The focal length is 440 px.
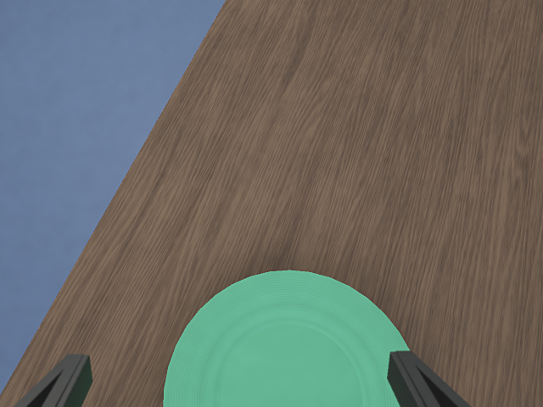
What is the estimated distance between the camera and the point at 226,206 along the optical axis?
1.237 ft

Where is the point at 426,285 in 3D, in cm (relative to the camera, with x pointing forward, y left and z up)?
(34.3, -11.7, -6.2)

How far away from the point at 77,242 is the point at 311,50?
1106mm

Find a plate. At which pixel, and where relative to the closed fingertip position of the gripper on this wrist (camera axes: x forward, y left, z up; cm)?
[284,347], offset (18.6, -1.9, -5.4)

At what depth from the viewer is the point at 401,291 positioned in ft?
1.12

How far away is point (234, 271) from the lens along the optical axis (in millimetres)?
351

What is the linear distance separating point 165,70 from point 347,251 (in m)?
1.45

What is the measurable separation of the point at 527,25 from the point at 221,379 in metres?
0.45

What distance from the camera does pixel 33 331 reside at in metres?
1.20

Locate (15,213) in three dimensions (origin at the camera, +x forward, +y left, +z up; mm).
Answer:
(1367, 821, -31)

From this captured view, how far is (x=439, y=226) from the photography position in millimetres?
365

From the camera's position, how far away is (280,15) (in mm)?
480

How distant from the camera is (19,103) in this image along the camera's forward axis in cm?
157.3

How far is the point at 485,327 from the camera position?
0.33m

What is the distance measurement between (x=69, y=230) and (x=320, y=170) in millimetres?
1164
